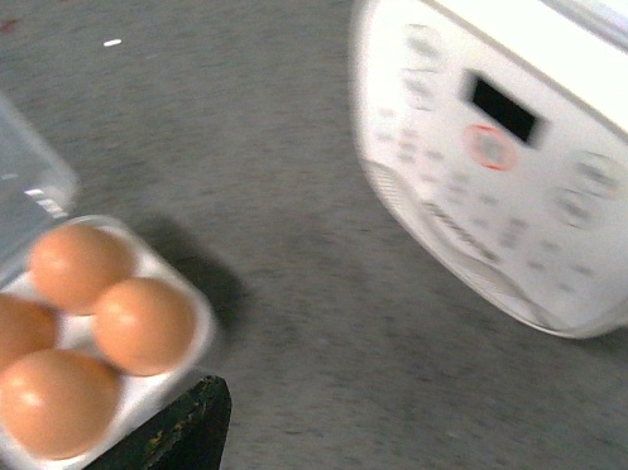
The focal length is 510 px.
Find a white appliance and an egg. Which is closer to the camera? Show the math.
White appliance: pixel (573, 132), depth ≈ 14.7 cm
Egg: pixel (77, 260), depth ≈ 22.3 cm
Compare the depths: 14.7 < 22.3
Answer: white appliance
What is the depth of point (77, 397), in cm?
20.5
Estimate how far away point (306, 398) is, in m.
0.26
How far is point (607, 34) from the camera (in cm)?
13.0
